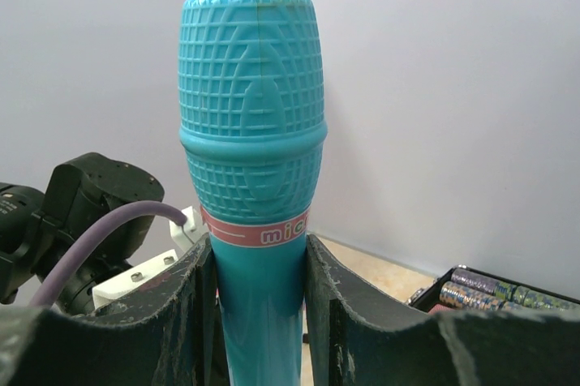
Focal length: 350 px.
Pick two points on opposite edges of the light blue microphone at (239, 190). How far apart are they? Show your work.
Physical size ≈ 3.6 cm
Edges: (197, 192), (314, 189)
Apparent size = √((314 - 197)² + (192 - 189)²) = 117 px
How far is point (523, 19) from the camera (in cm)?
44.9
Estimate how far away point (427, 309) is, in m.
0.56
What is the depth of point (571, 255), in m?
0.50
